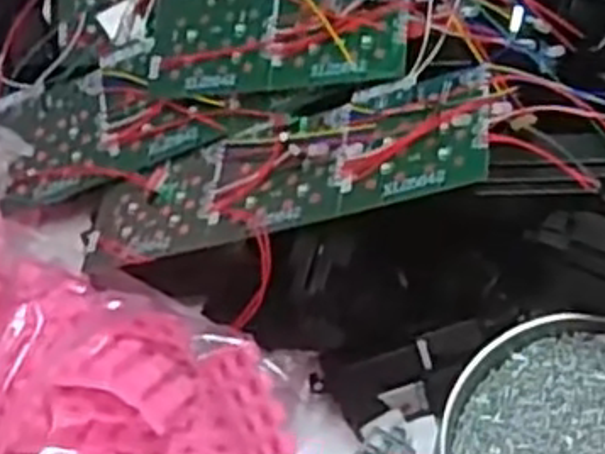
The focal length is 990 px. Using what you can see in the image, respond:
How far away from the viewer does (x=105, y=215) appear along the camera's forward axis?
1.764 ft

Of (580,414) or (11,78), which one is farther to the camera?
(11,78)

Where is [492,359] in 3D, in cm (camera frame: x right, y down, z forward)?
(9.2, 6.5, 47.4)

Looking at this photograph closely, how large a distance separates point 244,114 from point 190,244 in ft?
0.25

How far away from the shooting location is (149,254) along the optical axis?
1.639 feet

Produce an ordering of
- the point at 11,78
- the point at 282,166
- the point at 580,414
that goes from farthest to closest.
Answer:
1. the point at 11,78
2. the point at 282,166
3. the point at 580,414

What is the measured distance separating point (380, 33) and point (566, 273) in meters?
0.15

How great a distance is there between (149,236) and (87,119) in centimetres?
9.5

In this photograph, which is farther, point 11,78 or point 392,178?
point 11,78

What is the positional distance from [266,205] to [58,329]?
4.54 inches

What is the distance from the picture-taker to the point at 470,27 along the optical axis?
472mm

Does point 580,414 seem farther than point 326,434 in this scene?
No

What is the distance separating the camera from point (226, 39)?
525 mm

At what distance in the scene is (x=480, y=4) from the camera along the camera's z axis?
18.95 inches

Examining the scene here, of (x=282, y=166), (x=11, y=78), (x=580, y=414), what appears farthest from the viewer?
(x=11, y=78)

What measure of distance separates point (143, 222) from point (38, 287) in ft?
0.20

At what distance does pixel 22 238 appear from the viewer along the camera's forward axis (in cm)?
56.3

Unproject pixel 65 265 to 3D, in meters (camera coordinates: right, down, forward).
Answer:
(-0.120, 0.020, 0.531)

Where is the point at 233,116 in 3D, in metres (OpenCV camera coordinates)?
(-0.035, -0.057, 0.520)

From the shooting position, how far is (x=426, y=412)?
1.528ft

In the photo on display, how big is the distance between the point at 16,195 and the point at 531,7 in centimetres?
29.9

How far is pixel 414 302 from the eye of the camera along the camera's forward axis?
19.49 inches

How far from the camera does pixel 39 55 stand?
1.983 feet
